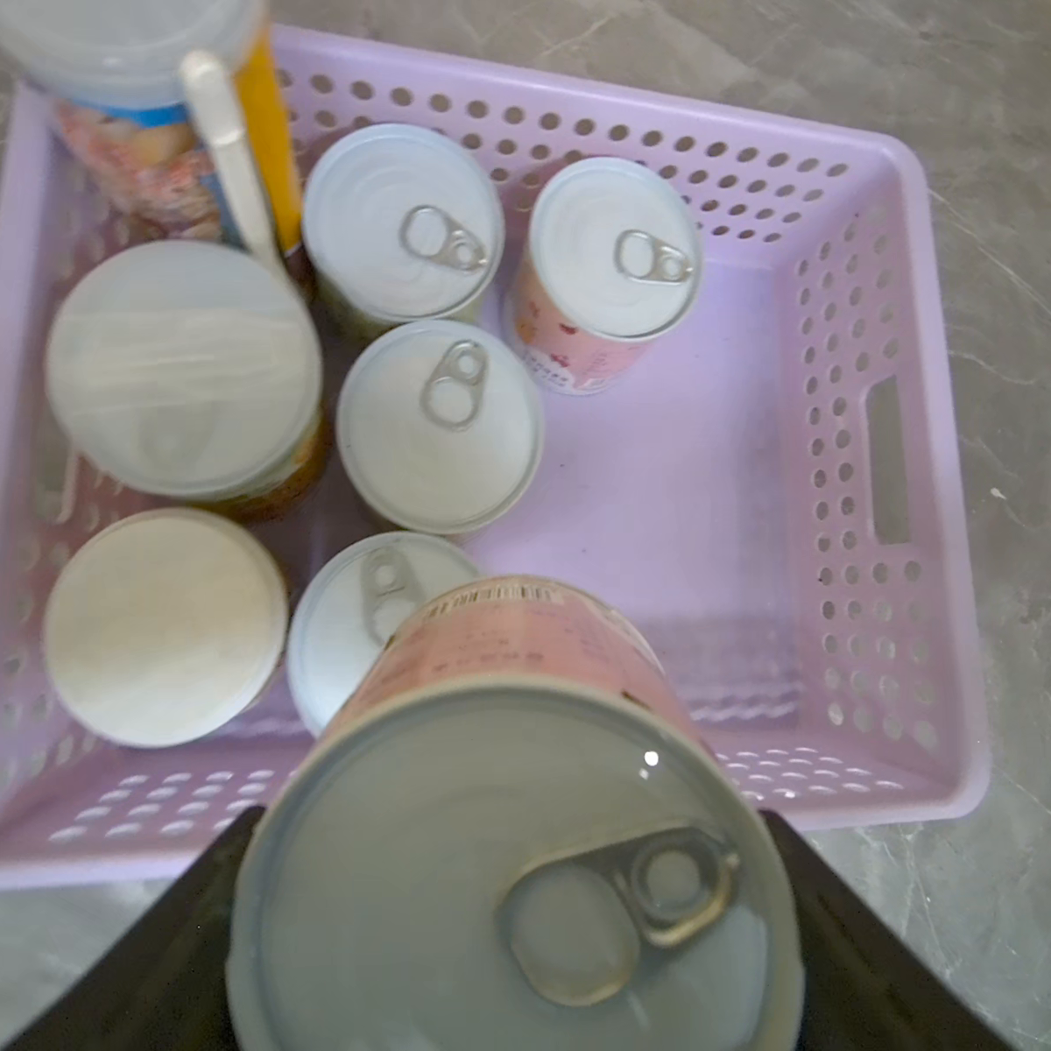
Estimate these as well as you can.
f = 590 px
What depth would a depth sensor at the camera report for the lilac basket at (742, 497)? Report lengths in m. -> 0.302 metres
Let's figure out how wide the pink-labelled can at (613, 257) is. Report lengths in m. -> 0.073 metres
